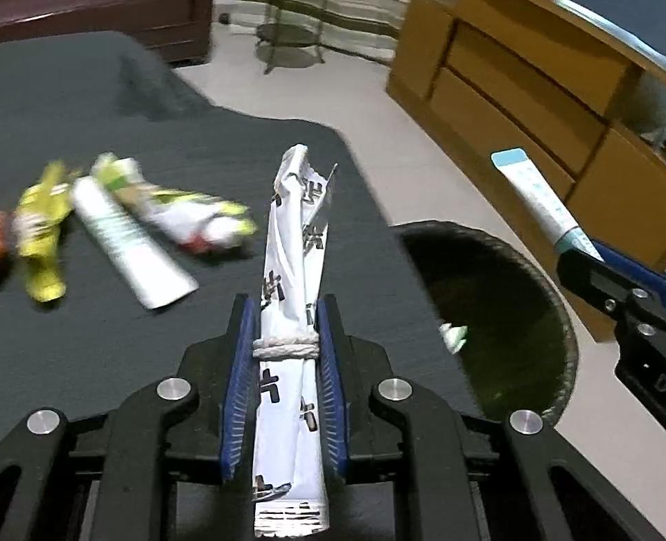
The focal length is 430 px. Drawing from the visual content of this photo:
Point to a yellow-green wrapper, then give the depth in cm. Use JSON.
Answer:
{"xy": [42, 235], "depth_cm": 16.2}

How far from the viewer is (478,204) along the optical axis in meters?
1.326

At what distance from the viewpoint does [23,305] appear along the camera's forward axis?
0.523 feet

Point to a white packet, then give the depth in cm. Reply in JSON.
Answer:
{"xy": [134, 249], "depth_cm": 18.8}

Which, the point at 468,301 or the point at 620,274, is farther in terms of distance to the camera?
the point at 468,301

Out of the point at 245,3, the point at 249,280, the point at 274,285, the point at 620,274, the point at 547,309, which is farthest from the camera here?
the point at 245,3

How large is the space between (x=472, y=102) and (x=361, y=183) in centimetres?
120.3

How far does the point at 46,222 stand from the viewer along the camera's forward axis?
6.60 inches

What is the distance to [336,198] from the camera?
0.847 feet

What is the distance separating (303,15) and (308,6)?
0.053 m

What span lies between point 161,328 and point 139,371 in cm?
2.3

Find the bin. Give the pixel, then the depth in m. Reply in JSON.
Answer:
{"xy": [529, 283], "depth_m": 0.404}

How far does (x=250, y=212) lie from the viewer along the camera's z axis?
9.19 inches

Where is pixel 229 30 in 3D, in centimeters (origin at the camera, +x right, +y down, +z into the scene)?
(-52.2, -122.5, 190.3)

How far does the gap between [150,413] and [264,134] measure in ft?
0.822

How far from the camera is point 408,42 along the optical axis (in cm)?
147.8

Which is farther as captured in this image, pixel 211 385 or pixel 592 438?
pixel 592 438

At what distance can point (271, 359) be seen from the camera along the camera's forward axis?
109 mm

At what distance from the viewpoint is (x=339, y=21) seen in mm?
1799

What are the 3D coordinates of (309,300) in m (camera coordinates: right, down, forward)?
(-0.006, 0.009, 0.119)

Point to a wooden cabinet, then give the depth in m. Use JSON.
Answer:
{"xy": [550, 103], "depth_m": 0.998}
